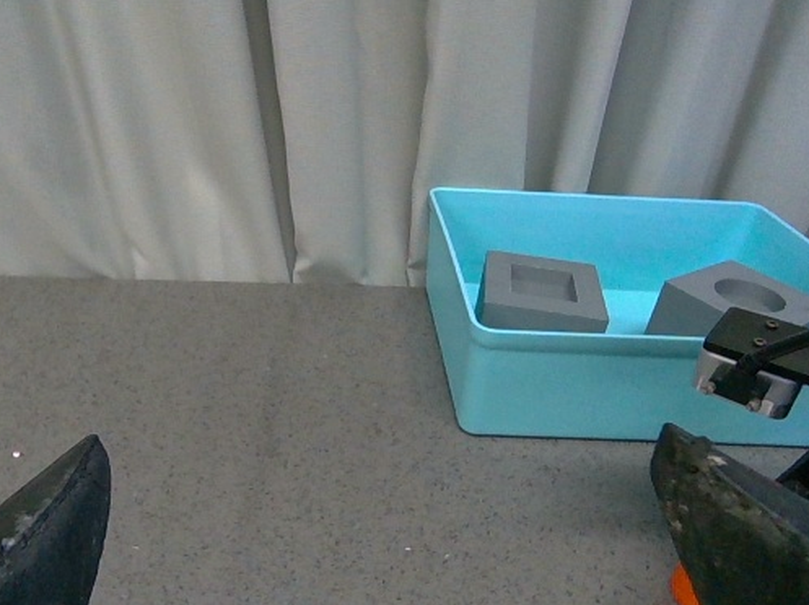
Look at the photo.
teleop check: sideways distance from claw to the box at (617, 383)?

Roughly 20.4 centimetres right.

Along the gripper's pointing direction, how far is the fingertip plane from the box at (617, 383)?

Approximately 29.4 centimetres.

